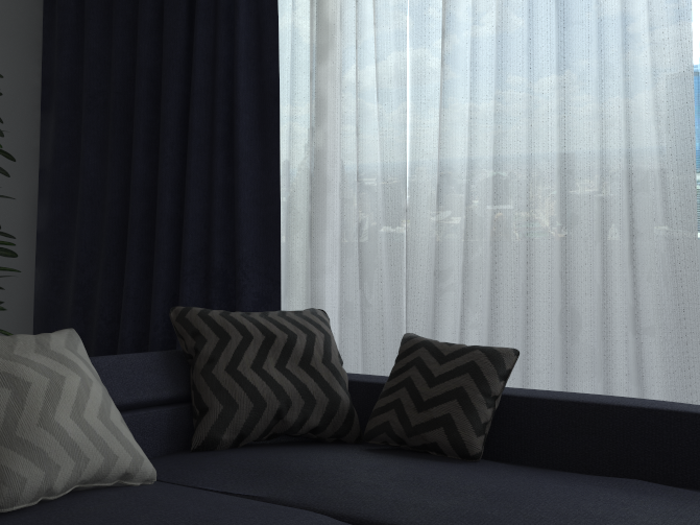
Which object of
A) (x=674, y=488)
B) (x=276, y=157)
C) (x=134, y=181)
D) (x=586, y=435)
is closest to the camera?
(x=674, y=488)

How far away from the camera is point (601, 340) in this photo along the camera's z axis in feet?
11.1

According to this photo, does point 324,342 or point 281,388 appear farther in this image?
point 324,342

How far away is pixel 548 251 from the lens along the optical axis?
11.6ft

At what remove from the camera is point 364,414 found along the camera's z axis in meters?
3.13

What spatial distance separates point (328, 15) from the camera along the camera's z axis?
4.02 metres

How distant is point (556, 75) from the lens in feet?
11.3

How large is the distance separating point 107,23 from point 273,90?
1.18 meters

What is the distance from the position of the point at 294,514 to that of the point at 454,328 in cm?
167

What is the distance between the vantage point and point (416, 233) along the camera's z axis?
377 cm

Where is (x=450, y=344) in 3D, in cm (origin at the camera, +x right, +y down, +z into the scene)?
(31, 26, 296)

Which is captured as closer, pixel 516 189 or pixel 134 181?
pixel 516 189

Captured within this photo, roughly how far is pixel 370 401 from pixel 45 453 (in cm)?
128

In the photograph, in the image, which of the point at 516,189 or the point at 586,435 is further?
the point at 516,189

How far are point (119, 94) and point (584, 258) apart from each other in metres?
2.45

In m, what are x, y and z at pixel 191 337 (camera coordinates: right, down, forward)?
(-0.51, 0.24, 2.96)

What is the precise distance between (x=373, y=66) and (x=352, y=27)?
8.4 inches

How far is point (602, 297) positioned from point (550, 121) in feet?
2.27

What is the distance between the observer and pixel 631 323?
332 centimetres

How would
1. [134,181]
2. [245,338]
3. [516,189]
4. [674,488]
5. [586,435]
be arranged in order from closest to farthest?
[674,488], [586,435], [245,338], [516,189], [134,181]

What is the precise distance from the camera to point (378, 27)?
3.85 m

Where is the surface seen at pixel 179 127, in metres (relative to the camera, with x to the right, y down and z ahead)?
(-0.82, -0.65, 4.36)

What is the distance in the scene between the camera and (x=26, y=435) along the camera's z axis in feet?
6.82
